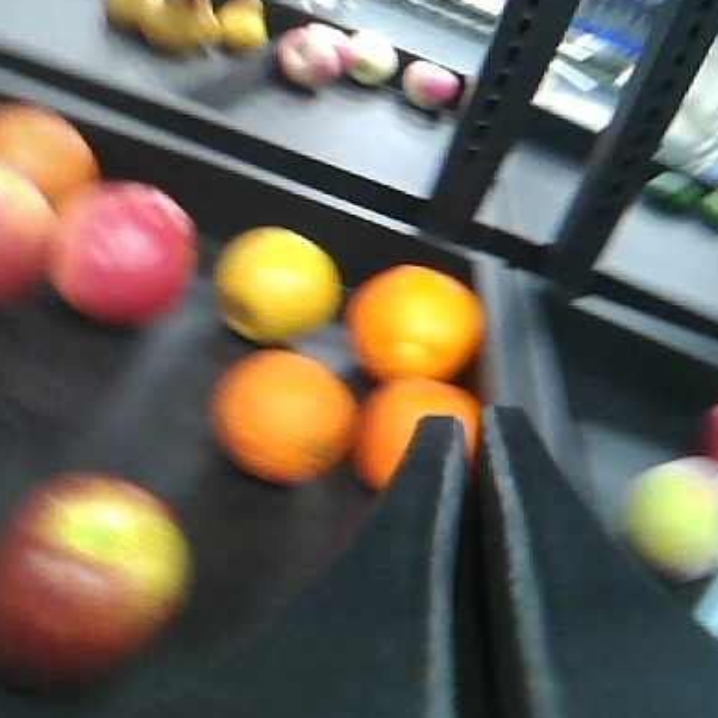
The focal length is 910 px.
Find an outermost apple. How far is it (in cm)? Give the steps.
Pixel: (84, 578)
Opposite edges: (12, 518), (143, 649)
Size in the image = sqrt((143 - 12)^2 + (649 - 518)^2) = 185 px
Actual size ≈ 7.2 cm
Depth = focal length * actual size / size in the image = 910 * 7.2 / 185 = 35.4 cm
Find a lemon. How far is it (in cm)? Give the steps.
Pixel: (278, 284)
Opposite edges: (218, 300), (335, 264)
Size in the image = sqrt((335 - 218)^2 + (300 - 264)^2) = 122 px
Actual size ≈ 8.7 cm
Depth = focal length * actual size / size in the image = 910 * 8.7 / 122 = 64.9 cm
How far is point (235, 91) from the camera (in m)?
1.189
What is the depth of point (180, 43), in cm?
125.2
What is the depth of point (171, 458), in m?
0.533
